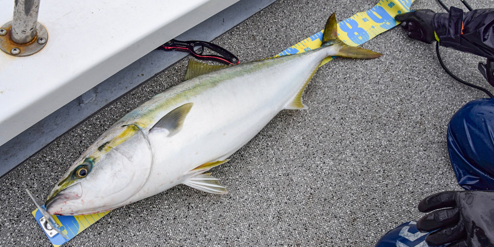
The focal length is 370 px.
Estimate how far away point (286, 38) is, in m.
1.04
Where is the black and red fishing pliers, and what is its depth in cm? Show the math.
Position in the image: (200, 50)
Edges: (159, 46), (237, 58)
Apparent size = √((237 - 159)² + (58 - 46)²) = 79 px
Physical size ≈ 20.4 cm
Depth = focal length · physical size / apparent size = 370 · 20.4 / 79 = 95.5 cm
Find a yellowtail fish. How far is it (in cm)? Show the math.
Position in the image: (190, 130)
Edges: (47, 211), (371, 51)
Apparent size = √((371 - 47)² + (211 - 51)²) = 361 px
Physical size ≈ 75.8 cm
Depth = focal length · physical size / apparent size = 370 · 75.8 / 361 = 77.7 cm
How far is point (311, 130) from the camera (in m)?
0.97
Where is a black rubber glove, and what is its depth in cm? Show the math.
Position in the image: (418, 24)
Edges: (400, 13), (435, 36)
Apparent size = √((435 - 400)² + (36 - 13)²) = 42 px
Physical size ≈ 12.0 cm
Depth = focal length · physical size / apparent size = 370 · 12.0 / 42 = 105.7 cm
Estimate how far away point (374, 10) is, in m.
1.13
